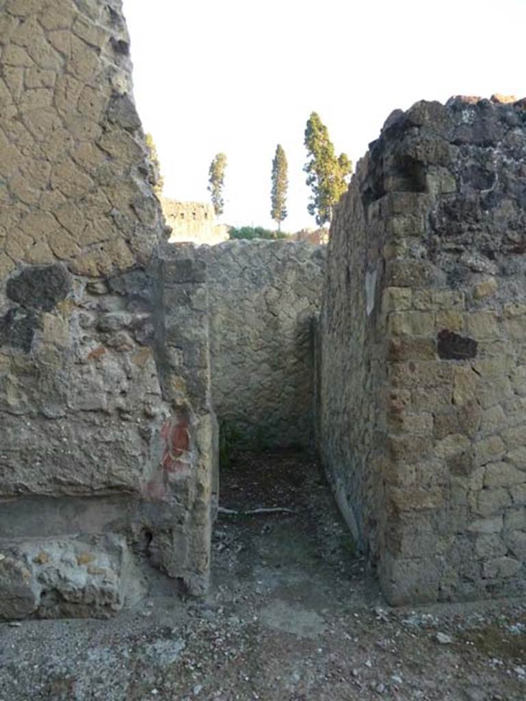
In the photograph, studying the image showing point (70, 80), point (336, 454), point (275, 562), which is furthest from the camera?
point (336, 454)

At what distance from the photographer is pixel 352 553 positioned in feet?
10.8

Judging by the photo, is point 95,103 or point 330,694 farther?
point 95,103

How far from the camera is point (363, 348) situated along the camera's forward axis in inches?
130

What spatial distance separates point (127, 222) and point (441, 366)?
61.9 inches

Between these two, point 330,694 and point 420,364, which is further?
point 420,364

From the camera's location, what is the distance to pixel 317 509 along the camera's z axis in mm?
4086

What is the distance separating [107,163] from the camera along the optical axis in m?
2.57

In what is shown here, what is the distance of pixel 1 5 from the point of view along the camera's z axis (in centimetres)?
249

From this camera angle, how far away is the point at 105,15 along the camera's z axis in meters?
2.64

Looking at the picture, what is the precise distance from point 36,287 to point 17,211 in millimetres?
338

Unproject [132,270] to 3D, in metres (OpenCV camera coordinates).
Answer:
(-0.59, -0.36, 2.61)

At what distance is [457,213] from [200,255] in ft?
11.2

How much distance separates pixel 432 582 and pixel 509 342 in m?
1.18

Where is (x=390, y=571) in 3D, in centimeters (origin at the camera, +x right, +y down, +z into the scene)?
(59, 103, 270)

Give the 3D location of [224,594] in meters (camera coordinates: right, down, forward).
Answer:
(-0.19, 1.18, 2.79)

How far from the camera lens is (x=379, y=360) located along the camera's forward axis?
287 centimetres

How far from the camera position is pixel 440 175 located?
2.65 meters

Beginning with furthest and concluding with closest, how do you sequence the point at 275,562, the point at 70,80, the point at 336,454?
the point at 336,454 → the point at 275,562 → the point at 70,80

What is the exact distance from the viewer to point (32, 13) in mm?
2521

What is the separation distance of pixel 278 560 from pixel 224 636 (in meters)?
0.84

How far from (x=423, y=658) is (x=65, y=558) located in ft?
5.10
